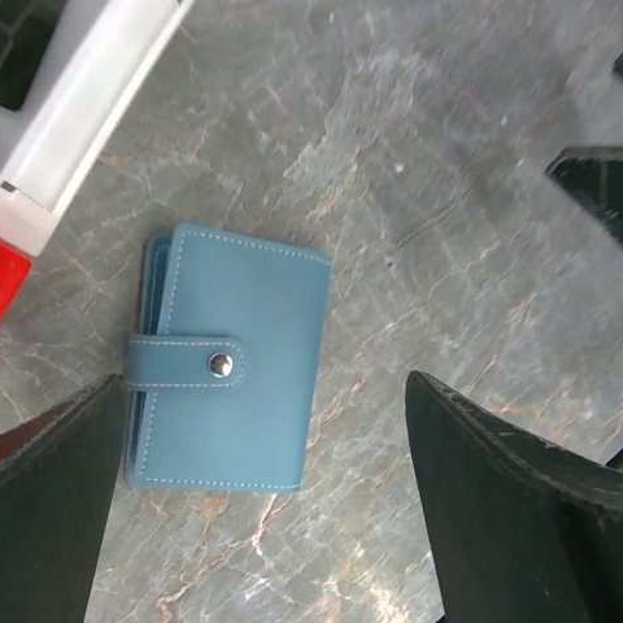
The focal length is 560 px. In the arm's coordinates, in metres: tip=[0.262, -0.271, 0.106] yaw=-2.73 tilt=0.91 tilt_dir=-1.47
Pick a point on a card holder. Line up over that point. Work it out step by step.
Card holder: pixel (232, 299)
Going straight down, the gripper lands at: (196, 356)
Error right in the picture ≈ 0.016 m
Error up in the picture ≈ 0.021 m
Picture right, in the arm's axes = (cos(yaw), sin(yaw)) = (cos(-2.73), sin(-2.73)) = (-0.916, -0.400)
Picture up, in the arm's axes = (-sin(yaw), cos(yaw)) = (0.400, -0.916)
Move = error right × picture right + error up × picture up = 0.016 × (-0.916, -0.400) + 0.021 × (0.400, -0.916) = (-0.006, -0.026) m
Target = tip + move = (0.262, -0.271) + (-0.006, -0.026) = (0.256, -0.297) m
Distance to move = √((-0.006)² + (-0.026)²) = 0.027 m
Lined up before the move (within 0.02 m)? 0.027 ≥ 0.02, so no
